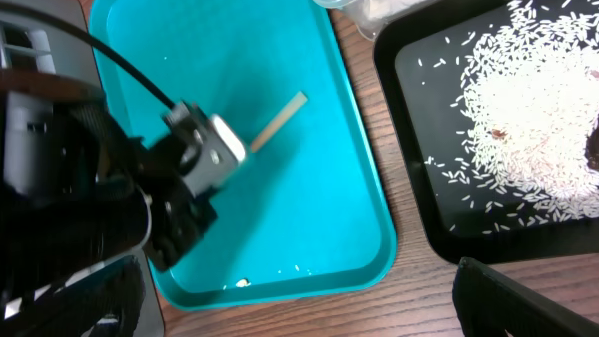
The gap between the jaw tips and the teal serving tray @ (227, 37) is about 0.31 m.
Measured along the approach axis, the fingertips are short of the black tray @ (585, 236) by 0.11 m.
The TCP must translate sideways to align with the black tray @ (585, 236), by 0.20 m to the right.
